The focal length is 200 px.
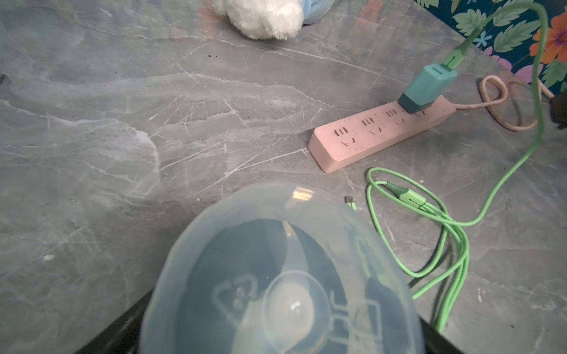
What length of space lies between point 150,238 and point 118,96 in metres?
0.16

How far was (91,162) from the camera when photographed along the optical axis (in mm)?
180

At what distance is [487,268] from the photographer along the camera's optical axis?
0.653ft

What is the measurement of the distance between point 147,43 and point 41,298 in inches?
11.27

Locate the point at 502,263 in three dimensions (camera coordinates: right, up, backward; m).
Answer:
(0.236, -0.083, -0.204)

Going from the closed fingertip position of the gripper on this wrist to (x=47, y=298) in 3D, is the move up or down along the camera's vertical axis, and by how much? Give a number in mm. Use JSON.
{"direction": "down", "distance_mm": 25}

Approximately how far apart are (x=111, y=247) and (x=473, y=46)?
76.7 centimetres

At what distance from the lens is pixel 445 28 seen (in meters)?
0.51

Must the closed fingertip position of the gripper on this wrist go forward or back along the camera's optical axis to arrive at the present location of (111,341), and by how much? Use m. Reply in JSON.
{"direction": "back", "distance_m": 0.034}

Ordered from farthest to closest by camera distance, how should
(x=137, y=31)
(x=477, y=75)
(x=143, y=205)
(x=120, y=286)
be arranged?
(x=477, y=75) → (x=137, y=31) → (x=143, y=205) → (x=120, y=286)

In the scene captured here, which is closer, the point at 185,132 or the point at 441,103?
the point at 185,132

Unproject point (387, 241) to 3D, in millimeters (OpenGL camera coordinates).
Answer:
(111, -58, -194)

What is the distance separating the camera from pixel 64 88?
0.698 feet

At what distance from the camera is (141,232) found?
160 mm

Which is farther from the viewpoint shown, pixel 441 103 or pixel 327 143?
pixel 441 103

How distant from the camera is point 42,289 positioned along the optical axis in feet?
0.44

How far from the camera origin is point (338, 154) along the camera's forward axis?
0.21m

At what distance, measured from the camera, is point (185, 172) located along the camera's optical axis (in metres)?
0.19

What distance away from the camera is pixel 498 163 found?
0.924ft

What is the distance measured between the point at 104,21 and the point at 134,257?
0.32m

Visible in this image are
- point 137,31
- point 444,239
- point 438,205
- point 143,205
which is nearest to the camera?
point 143,205

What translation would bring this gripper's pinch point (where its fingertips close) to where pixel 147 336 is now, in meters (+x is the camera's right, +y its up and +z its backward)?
(-0.047, -0.005, 0.022)

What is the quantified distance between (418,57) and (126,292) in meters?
0.56

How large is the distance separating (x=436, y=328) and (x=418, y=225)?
85 mm

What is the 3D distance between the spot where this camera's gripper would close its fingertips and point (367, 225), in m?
0.13

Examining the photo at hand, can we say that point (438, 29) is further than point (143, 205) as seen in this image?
Yes

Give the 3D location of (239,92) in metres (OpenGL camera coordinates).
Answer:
(-0.046, 0.104, -0.257)
